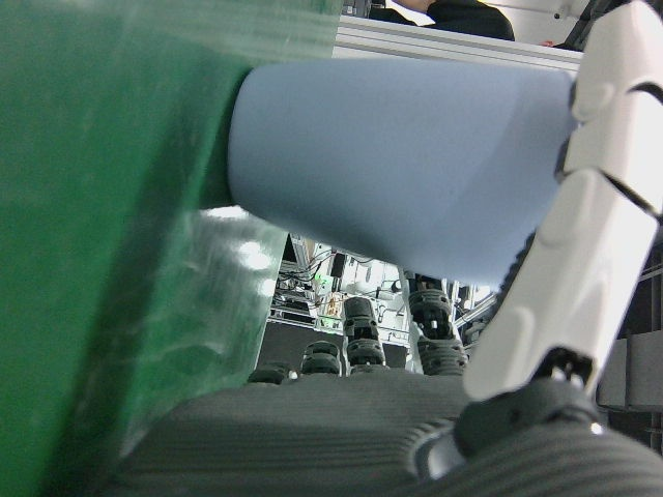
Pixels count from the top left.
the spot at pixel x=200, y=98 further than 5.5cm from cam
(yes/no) yes
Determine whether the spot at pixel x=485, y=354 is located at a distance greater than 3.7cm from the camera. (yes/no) yes
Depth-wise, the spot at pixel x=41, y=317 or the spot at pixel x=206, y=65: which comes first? spot at pixel x=41, y=317
